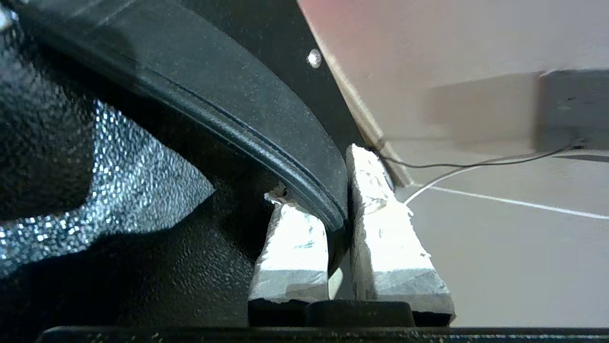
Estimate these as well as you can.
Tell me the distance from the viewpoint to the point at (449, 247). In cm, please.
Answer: Approximately 66.5 cm
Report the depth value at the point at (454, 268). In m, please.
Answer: Approximately 0.643 m
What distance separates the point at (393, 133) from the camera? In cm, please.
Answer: Approximately 51.5 cm
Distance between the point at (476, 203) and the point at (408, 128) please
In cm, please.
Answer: Approximately 29.9 cm
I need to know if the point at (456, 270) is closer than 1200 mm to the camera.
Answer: Yes
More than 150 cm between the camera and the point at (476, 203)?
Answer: No
